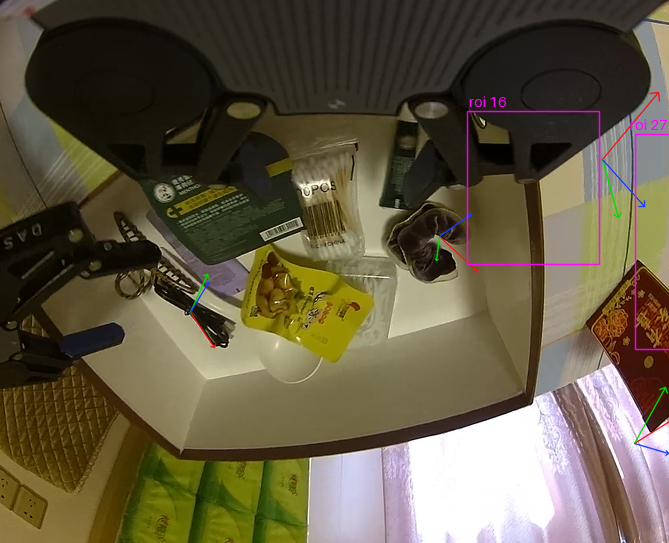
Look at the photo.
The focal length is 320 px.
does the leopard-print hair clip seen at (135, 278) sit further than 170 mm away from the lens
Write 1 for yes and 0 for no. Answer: 1
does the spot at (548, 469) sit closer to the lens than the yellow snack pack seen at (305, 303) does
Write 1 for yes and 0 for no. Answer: 0
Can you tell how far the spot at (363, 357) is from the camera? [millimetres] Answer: 302 mm
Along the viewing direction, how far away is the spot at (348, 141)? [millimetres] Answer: 215 mm
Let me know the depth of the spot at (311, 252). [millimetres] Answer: 236 mm
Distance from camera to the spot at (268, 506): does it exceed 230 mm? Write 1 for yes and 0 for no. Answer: 1
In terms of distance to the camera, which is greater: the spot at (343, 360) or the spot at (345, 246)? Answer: the spot at (343, 360)
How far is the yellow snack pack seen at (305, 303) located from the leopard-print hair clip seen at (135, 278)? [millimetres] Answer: 167 mm
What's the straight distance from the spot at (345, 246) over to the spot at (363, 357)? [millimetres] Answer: 124 mm
